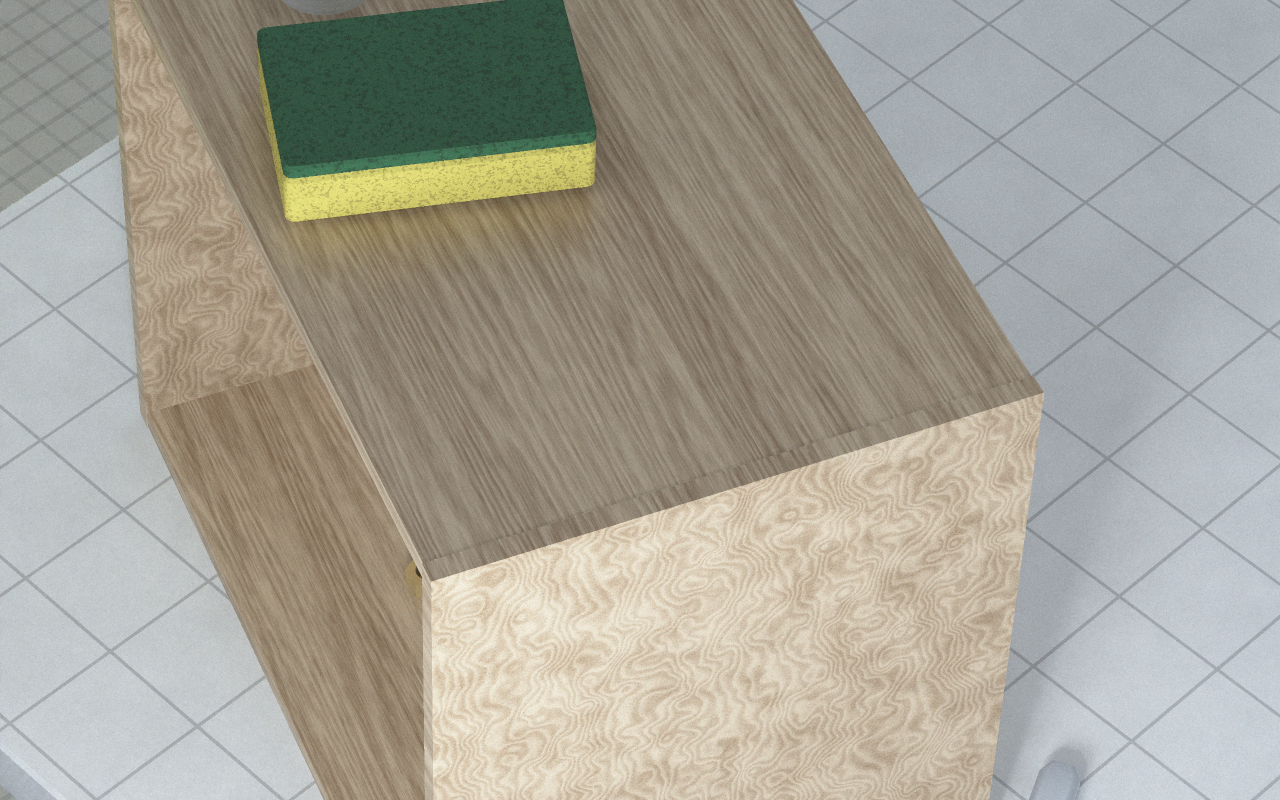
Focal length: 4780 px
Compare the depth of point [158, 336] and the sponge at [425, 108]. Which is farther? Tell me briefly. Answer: Given point [158, 336] and the sponge at [425, 108], the farther one from the lens is point [158, 336].
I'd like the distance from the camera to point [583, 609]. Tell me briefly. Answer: Point [583, 609] is at a depth of 5.4 ft.
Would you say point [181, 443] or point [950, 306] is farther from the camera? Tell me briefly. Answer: Of the two, point [181, 443] and point [950, 306], the farther is point [181, 443].
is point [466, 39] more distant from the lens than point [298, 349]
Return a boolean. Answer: false
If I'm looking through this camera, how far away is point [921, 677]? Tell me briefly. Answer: The z-distance from the camera to point [921, 677] is 5.8 ft.
